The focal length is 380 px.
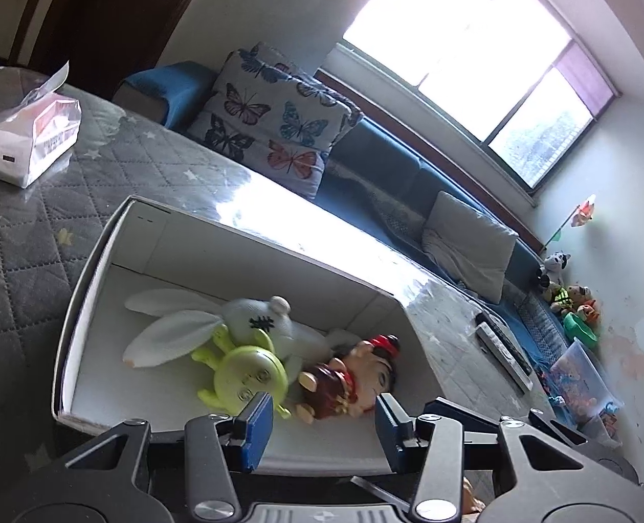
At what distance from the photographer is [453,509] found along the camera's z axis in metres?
0.06

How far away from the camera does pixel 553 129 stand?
2503mm

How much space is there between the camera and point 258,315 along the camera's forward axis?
0.861 feet

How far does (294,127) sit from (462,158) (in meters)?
1.51

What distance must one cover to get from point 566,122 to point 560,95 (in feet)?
0.78

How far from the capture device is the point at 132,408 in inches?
7.75

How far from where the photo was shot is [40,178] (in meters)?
0.30

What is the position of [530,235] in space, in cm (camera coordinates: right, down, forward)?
(149.9, -22.8, 246.7)

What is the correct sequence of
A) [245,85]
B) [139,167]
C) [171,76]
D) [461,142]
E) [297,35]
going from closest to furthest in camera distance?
[139,167], [171,76], [245,85], [297,35], [461,142]

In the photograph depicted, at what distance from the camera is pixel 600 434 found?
127.7 cm

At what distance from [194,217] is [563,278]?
8.378 ft

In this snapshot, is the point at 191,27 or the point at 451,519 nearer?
the point at 451,519

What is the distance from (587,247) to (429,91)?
151.3cm

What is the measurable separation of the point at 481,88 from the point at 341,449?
280.7 centimetres

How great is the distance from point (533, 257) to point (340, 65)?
1710mm

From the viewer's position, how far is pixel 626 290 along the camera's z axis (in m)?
1.71

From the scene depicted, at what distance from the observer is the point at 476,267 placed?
192.4 cm

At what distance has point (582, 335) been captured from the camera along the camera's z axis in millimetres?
1717

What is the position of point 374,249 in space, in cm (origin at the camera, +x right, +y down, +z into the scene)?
(8.7, -2.0, 63.1)

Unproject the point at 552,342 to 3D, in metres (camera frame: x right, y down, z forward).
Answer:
(1.285, 0.415, 1.808)

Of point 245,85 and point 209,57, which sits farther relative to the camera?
point 209,57

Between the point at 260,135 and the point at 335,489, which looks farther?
the point at 260,135

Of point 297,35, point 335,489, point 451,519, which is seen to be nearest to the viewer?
point 451,519
